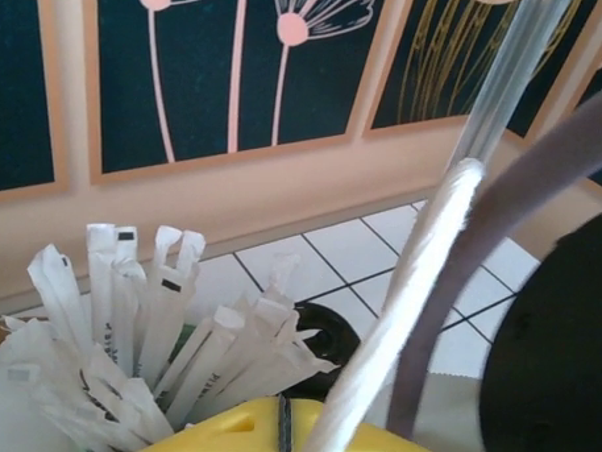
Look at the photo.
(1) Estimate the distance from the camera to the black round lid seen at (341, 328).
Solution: The distance between the lens and the black round lid seen at (341, 328) is 39.3 centimetres.
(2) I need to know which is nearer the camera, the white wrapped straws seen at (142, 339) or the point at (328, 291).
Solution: Of the white wrapped straws seen at (142, 339) and the point at (328, 291), nearest the camera position is the white wrapped straws seen at (142, 339).
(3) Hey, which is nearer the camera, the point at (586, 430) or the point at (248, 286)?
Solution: Of the two, the point at (586, 430) and the point at (248, 286), the one nearest the camera is the point at (586, 430).
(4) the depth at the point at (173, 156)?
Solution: The distance from the camera to the point at (173, 156) is 52.7 centimetres.
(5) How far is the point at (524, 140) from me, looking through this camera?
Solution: The point at (524, 140) lies at roughly 78.5 centimetres from the camera.
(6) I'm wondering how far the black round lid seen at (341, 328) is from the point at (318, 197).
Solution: The distance separating the point at (318, 197) and the black round lid seen at (341, 328) is roughly 33.5 centimetres.
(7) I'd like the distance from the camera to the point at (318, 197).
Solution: The distance between the lens and the point at (318, 197) is 70.7 centimetres.
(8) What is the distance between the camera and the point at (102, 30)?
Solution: Along the camera's viewing axis, the point at (102, 30) is 41.1 centimetres out.
